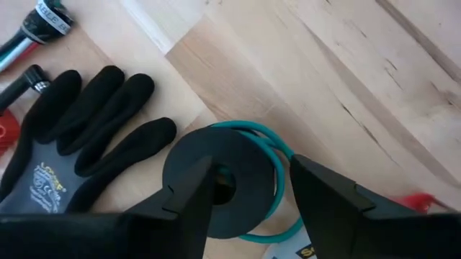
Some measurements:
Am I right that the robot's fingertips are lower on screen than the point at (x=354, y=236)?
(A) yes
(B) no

(B)

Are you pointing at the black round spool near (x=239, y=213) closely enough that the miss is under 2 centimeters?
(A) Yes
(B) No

(B)

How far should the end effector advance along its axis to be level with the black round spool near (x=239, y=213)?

13 millimeters

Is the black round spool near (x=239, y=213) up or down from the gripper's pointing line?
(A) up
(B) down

(B)

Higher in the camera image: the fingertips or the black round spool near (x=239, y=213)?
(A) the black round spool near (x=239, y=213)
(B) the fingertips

(B)

